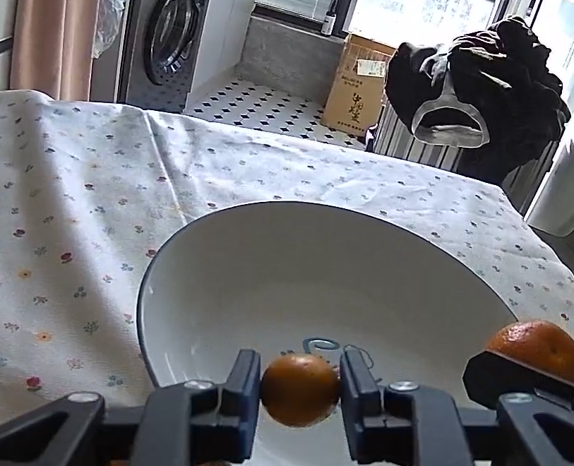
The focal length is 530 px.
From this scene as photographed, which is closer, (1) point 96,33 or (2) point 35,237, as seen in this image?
(2) point 35,237

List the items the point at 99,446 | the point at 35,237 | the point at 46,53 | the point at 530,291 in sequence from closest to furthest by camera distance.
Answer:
1. the point at 99,446
2. the point at 35,237
3. the point at 530,291
4. the point at 46,53

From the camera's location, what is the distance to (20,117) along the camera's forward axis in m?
0.404

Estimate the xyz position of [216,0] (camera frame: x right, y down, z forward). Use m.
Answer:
(-0.311, -1.009, 2.112)

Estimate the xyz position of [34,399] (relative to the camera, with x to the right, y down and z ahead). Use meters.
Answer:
(-0.111, 0.072, 0.203)

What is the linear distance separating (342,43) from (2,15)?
1907 millimetres

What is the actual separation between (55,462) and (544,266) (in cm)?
43.8

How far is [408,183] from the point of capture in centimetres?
49.0

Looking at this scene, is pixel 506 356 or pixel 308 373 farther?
pixel 506 356

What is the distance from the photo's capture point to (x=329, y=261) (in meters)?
0.317

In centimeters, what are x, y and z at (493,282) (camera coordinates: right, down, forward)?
(15.6, 3.7, 37.4)

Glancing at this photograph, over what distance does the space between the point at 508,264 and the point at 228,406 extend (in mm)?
356

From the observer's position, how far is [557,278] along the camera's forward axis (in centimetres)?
41.0

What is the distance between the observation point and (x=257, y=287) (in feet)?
0.962

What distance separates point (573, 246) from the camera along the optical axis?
1.163m

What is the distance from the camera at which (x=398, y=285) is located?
0.315 metres

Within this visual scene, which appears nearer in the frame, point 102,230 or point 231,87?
point 102,230

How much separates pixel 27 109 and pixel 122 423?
40.3cm

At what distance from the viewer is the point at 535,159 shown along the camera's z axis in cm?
108.9

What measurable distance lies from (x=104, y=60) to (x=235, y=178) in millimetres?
1250

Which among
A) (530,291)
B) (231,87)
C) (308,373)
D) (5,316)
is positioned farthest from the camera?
(231,87)

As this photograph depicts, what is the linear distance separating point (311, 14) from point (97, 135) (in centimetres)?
253.6

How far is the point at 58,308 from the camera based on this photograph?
0.251 metres
